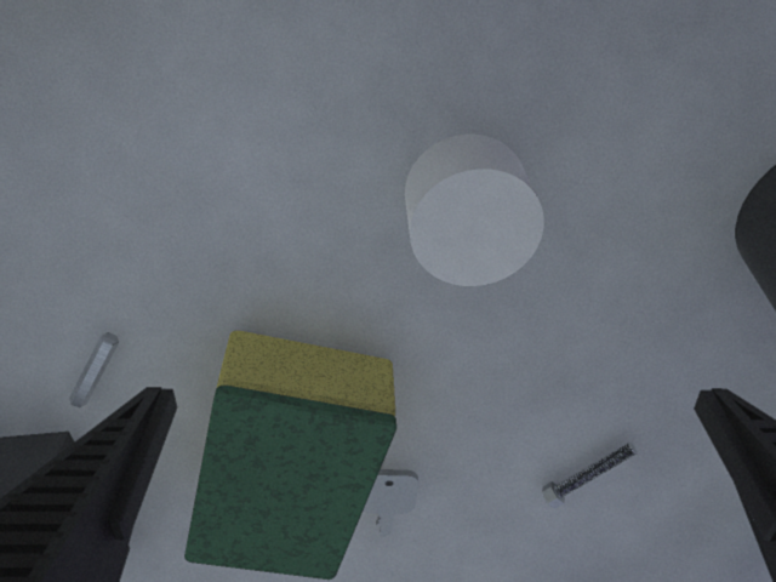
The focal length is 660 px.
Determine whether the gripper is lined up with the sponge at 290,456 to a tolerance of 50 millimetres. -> no
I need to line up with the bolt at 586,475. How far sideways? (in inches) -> right by 3.1 inches
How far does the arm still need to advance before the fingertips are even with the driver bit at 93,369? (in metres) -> 0.093 metres
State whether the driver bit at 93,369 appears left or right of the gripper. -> left
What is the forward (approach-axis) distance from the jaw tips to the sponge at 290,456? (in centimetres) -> 6.6 centimetres
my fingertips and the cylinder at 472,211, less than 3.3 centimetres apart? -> no
